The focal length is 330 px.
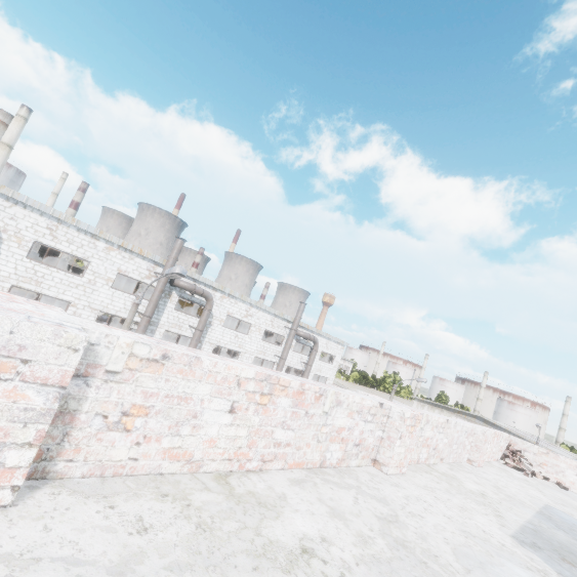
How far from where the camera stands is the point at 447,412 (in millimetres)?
45397

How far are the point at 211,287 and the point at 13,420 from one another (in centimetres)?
2384

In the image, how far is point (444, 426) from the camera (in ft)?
19.9

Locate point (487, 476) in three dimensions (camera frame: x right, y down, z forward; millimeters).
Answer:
(3951, 3745, 6820)

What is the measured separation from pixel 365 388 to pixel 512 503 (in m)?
64.7

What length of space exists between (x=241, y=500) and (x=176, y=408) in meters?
0.77

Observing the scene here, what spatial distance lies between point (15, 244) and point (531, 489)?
22.1 metres

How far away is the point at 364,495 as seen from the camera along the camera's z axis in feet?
10.6

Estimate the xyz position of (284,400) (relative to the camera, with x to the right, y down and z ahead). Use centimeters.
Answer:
(-4, 99, 292)

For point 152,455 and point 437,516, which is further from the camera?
point 437,516

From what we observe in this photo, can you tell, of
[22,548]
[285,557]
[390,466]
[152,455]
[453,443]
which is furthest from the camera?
[453,443]

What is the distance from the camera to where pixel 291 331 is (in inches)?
1192

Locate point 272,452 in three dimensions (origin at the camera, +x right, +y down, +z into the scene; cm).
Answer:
(-15, 144, 291)

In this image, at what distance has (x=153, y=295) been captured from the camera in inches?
809

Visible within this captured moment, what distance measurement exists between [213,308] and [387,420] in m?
22.0

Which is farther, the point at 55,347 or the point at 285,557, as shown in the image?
the point at 285,557

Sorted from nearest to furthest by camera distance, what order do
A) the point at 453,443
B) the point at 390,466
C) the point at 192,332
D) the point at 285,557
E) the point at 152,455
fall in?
the point at 285,557 → the point at 152,455 → the point at 390,466 → the point at 453,443 → the point at 192,332

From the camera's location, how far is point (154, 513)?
5.83 ft

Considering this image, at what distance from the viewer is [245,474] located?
2674mm

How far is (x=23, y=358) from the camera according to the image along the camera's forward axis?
138 centimetres

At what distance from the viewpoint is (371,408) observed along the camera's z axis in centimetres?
406

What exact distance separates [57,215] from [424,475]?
19.9 meters
